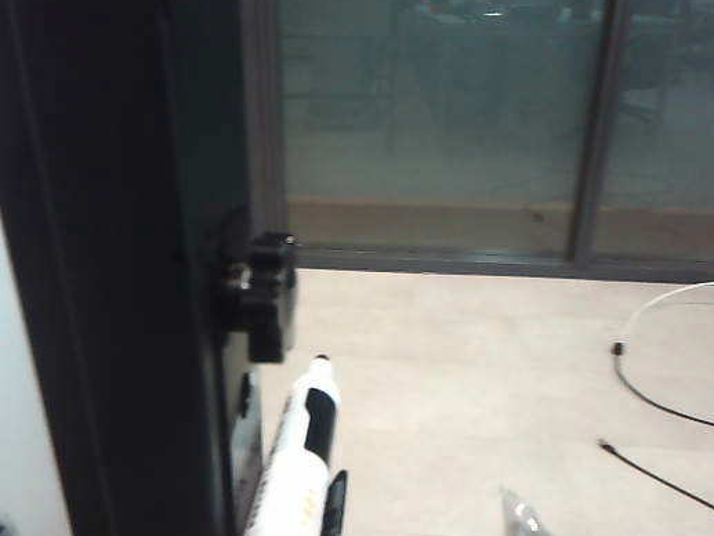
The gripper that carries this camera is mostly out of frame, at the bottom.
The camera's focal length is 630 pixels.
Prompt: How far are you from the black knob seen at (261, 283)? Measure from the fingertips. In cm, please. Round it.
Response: approximately 4 cm

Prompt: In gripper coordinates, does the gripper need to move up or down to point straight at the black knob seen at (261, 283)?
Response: up

